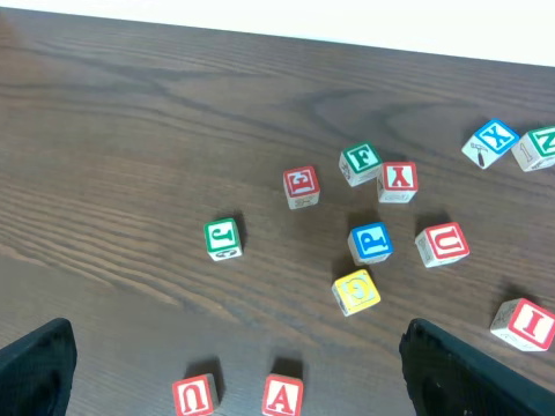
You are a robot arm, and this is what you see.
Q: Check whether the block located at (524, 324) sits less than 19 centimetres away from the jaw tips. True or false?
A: false
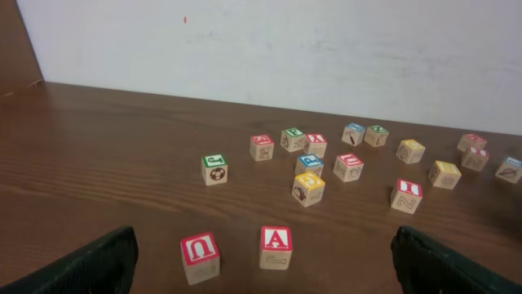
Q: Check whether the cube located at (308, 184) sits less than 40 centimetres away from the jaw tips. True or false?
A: true
